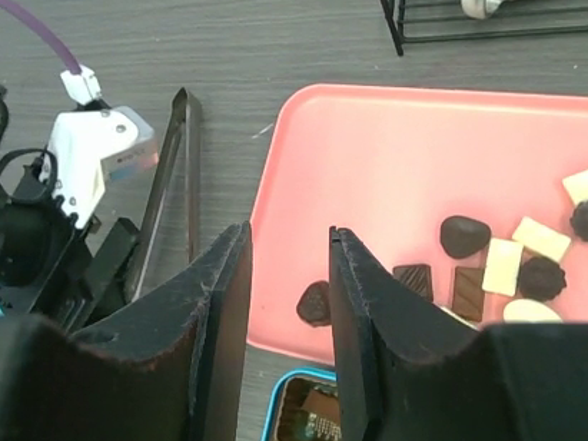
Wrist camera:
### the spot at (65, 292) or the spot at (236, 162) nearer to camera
That's the spot at (65, 292).

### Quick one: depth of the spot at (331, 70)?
Roughly 48.4 cm.

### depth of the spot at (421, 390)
I'd estimate 5.5 cm.

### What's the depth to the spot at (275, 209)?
Roughly 45.9 cm.

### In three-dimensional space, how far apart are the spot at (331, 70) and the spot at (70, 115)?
I get 23.3 cm.

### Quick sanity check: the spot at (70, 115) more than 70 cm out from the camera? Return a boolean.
False

